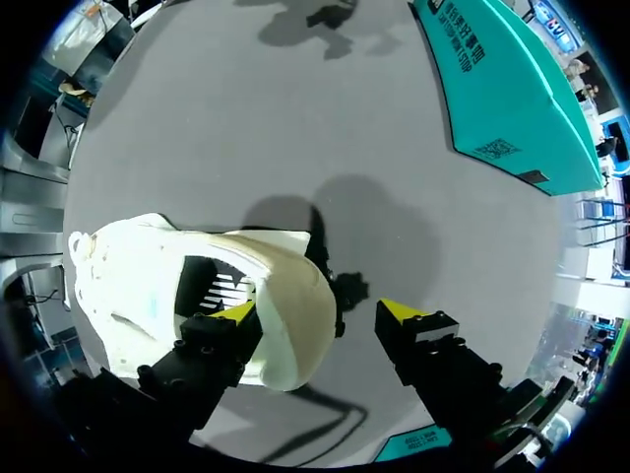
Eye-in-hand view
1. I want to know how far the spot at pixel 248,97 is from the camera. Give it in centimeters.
Looks like 17.8 cm.
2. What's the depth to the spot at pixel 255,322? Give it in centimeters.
Looks like 8.8 cm.
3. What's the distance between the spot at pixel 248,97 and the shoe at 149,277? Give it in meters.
That's roughly 0.218 m.
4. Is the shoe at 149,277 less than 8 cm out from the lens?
nope
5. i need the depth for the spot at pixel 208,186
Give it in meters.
Close to 0.174 m.
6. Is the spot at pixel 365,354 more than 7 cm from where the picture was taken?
yep
